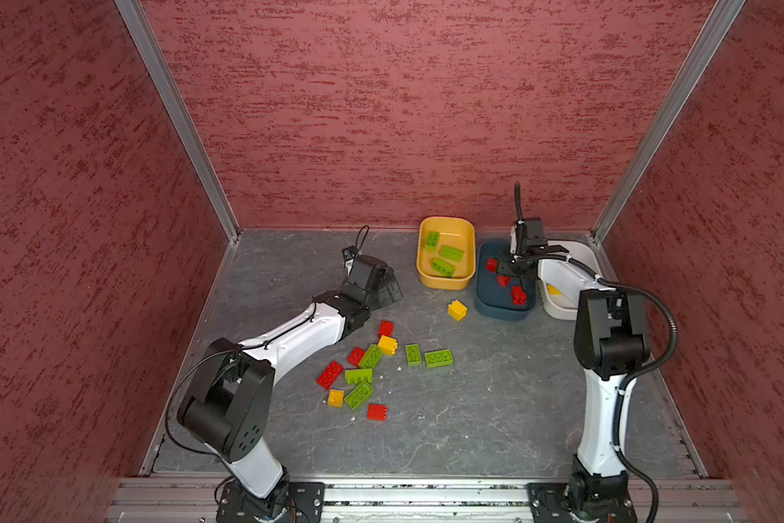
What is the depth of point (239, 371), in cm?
50.4
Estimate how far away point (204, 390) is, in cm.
47.2
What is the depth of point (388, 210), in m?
1.211
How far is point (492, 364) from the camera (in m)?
0.952
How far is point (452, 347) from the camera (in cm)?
98.3
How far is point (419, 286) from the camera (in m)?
1.101
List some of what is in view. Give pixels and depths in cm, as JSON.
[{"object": "small green lego brick", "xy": [413, 353], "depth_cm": 94.7}, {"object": "small orange lego brick", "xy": [335, 398], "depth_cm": 88.3}]
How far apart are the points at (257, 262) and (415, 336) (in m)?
0.538
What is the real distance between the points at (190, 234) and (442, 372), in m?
0.761
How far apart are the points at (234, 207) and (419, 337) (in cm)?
71.1
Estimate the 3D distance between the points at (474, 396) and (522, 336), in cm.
21.8
